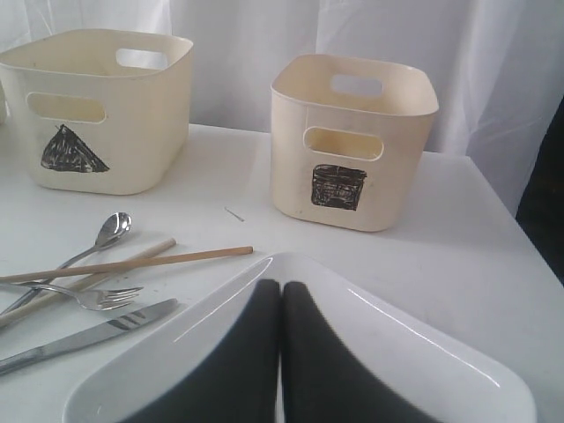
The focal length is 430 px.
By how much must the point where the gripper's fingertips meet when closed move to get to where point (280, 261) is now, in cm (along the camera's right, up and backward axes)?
(0.0, -3.6, -31.2)

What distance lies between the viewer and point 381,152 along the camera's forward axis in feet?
1.397

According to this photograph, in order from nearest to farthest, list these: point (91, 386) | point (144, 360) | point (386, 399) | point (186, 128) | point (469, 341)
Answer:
1. point (386, 399)
2. point (91, 386)
3. point (144, 360)
4. point (469, 341)
5. point (186, 128)

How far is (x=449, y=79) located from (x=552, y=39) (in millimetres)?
151

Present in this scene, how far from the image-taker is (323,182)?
0.456m

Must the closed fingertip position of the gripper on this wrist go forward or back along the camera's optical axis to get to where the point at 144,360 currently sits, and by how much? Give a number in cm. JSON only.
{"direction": "forward", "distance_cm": 18.8}

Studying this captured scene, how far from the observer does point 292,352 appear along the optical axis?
0.081 m

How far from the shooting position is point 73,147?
480mm

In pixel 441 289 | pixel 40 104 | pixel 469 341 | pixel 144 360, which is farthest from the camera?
pixel 40 104

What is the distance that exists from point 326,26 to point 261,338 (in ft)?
2.244

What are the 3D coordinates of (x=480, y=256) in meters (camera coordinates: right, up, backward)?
(0.213, -0.067, -0.467)

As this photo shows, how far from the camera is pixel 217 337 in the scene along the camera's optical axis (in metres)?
0.342

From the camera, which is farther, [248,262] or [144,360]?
[248,262]

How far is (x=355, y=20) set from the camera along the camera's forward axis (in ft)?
2.263

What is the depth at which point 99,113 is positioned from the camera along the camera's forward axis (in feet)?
1.532

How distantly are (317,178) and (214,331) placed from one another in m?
0.189

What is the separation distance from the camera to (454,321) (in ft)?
1.247

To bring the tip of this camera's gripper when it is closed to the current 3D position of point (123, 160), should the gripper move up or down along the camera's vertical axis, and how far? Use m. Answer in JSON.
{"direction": "up", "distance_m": 0.069}

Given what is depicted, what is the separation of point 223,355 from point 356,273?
1.183 ft

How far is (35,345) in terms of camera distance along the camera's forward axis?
328 mm

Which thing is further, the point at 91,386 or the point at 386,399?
the point at 91,386

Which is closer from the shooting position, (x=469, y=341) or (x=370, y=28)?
(x=469, y=341)

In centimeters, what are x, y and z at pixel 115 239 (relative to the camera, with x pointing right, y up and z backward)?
(-16.7, -4.6, -44.1)

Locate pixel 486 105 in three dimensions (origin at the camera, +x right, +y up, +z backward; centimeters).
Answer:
(33.5, 14.4, -71.2)

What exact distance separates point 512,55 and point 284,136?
0.443 meters

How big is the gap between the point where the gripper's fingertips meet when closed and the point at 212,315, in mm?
254

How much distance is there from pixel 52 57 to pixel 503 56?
64.6 cm
